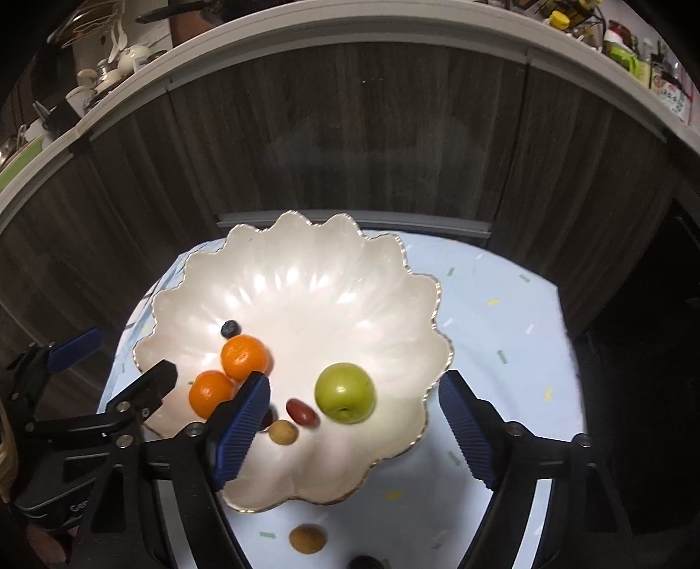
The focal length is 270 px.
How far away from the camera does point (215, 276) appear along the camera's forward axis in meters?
0.276

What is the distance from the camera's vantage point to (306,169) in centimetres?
42.3

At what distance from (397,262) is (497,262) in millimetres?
155

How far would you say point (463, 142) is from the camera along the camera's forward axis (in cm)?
33.8

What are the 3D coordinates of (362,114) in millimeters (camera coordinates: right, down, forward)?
(12, -279, 333)

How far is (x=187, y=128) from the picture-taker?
1.165 feet

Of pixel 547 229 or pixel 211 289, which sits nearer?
pixel 211 289

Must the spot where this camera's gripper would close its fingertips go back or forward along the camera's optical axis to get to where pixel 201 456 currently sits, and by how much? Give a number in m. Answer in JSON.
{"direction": "back", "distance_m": 0.068}

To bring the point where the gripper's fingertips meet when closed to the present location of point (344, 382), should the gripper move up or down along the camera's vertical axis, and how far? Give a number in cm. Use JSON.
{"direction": "down", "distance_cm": 2.2}

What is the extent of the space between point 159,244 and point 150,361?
616mm

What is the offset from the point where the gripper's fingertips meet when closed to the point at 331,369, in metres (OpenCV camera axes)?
(-0.018, 0.015, 0.071)

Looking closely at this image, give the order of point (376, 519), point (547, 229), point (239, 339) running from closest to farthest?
1. point (376, 519)
2. point (239, 339)
3. point (547, 229)

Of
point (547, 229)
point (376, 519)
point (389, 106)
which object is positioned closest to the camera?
point (376, 519)

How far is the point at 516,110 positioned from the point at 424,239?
0.259 m

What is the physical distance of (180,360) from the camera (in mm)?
231

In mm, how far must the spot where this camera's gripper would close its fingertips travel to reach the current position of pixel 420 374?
87

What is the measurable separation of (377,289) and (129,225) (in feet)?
2.575

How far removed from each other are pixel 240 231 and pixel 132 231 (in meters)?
0.639

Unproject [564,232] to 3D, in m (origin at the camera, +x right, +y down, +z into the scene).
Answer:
(0.424, -0.139, 0.409)

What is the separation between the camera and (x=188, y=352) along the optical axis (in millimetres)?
242

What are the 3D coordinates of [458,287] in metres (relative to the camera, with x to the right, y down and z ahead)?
(0.121, -0.016, 0.295)

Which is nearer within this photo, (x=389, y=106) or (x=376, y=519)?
(x=376, y=519)

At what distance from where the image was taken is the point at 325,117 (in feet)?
1.126

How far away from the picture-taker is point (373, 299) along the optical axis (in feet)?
0.882

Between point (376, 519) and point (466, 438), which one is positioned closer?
point (466, 438)

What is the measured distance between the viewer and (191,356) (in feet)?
0.797

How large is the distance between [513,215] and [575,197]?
13.9cm
